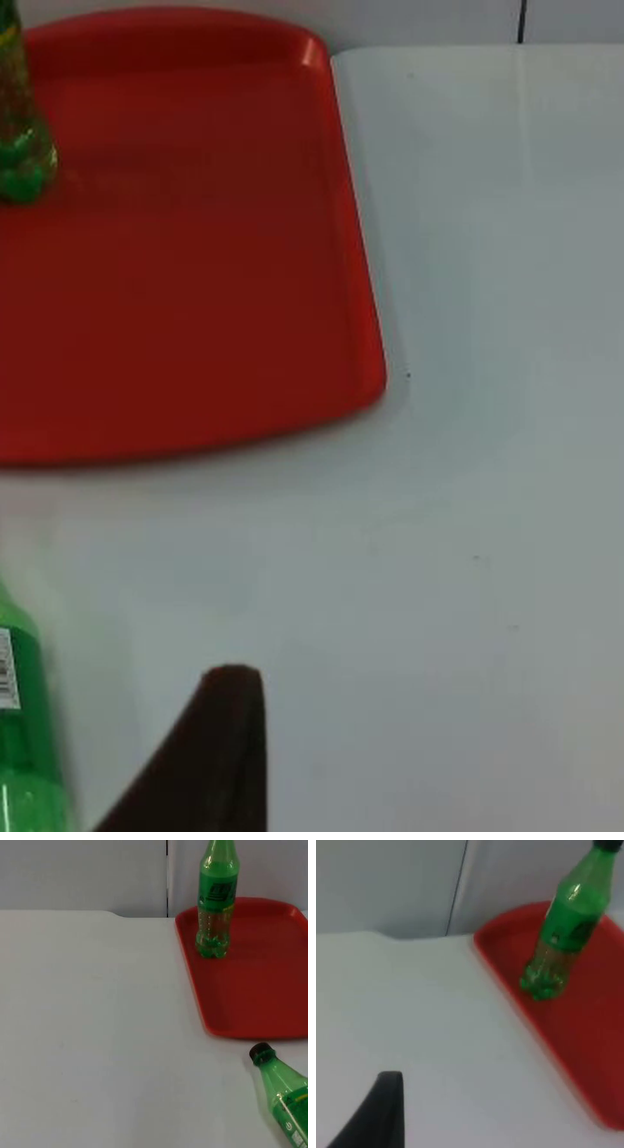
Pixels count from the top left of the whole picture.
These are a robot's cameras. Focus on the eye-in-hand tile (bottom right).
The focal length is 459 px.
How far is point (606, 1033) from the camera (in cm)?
63.7
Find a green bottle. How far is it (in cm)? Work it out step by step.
Pixel: (564, 922)
Edges: (552, 903), (597, 922)
Size in the image = sqrt((597 - 552)^2 + (922 - 903)^2) = 49 px
Physical size: about 5.8 cm
Distance from the camera = focal length * physical size / size in the image = 459 * 5.8 / 49 = 54.3 cm
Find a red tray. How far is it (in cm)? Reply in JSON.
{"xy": [601, 1036], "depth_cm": 63.2}
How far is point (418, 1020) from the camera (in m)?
0.614
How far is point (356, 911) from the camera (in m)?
0.685
